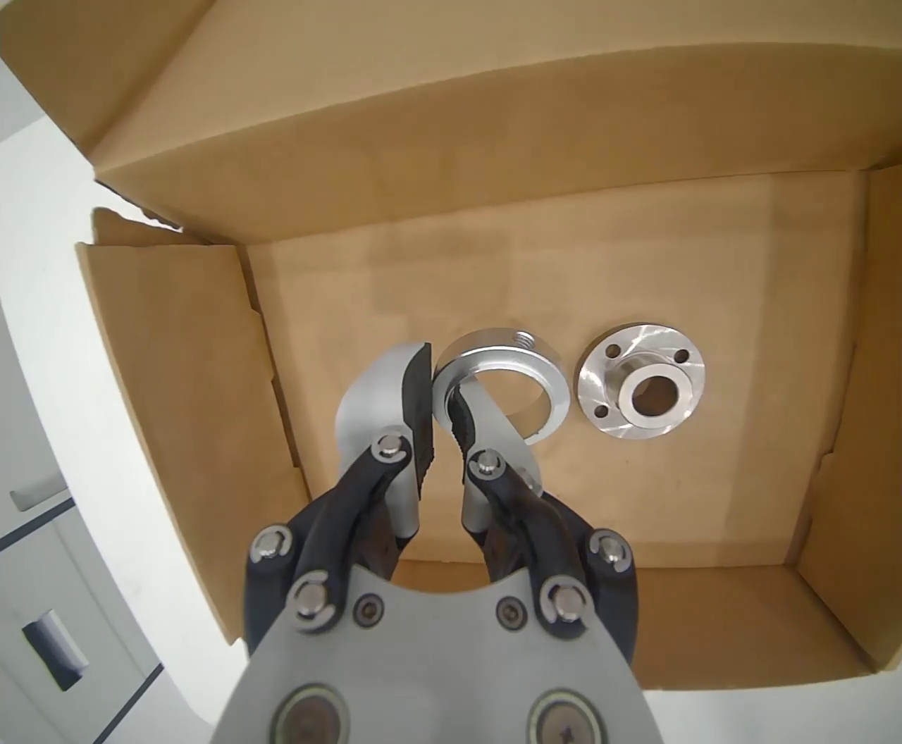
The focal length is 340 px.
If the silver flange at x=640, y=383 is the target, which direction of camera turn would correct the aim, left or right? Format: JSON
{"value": "right"}
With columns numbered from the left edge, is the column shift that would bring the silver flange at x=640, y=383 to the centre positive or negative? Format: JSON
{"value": "negative"}
